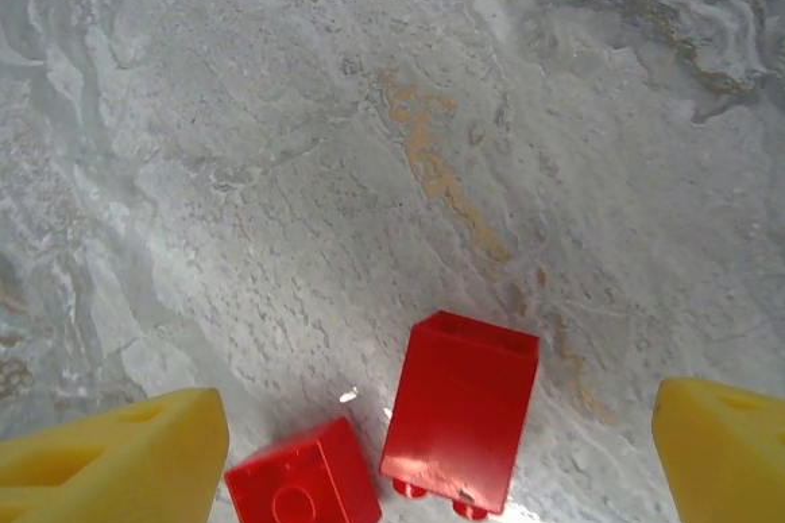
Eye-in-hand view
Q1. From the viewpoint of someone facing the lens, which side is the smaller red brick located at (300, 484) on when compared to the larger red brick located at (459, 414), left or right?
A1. Right

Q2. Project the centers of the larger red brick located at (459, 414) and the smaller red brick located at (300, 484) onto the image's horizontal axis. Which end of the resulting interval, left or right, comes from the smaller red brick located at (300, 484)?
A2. Left

